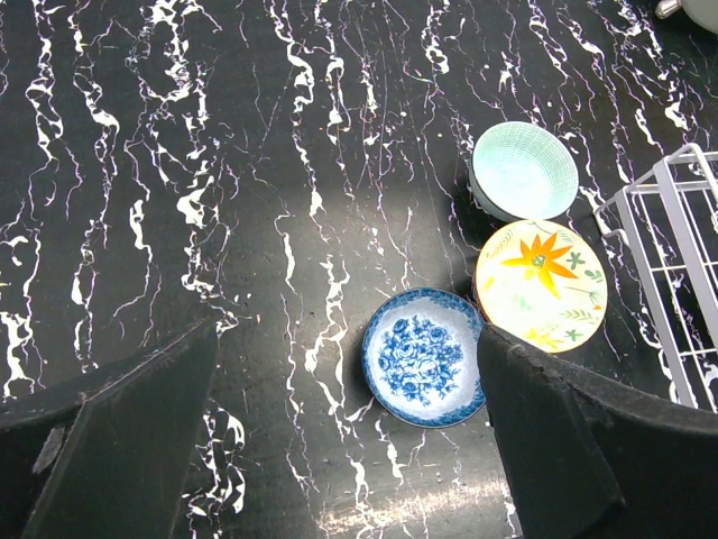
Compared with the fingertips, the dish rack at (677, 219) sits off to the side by 11 inches to the right.
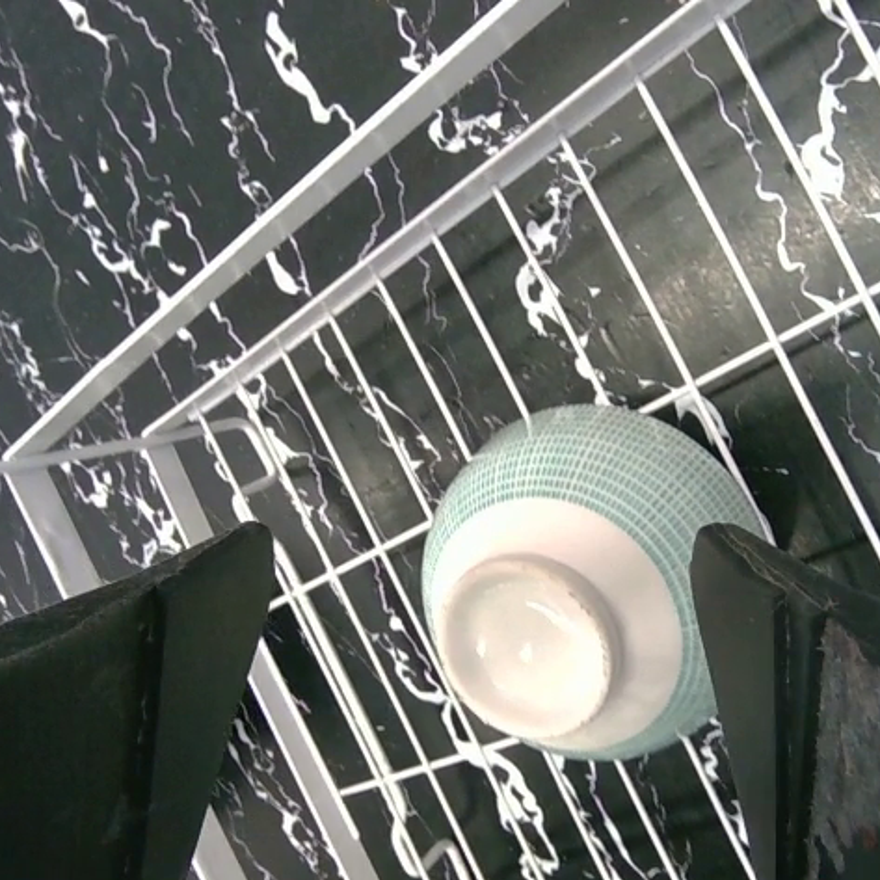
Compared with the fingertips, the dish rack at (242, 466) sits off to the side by 5 inches to the left.
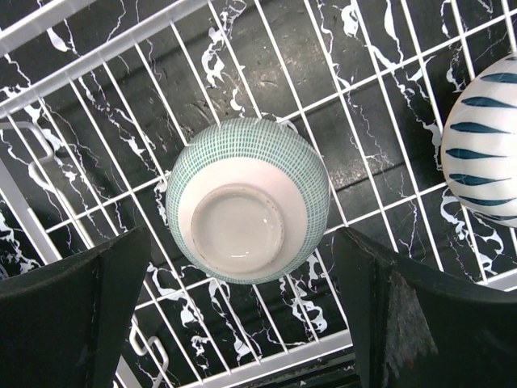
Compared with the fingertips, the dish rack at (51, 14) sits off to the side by 3 inches to the left.
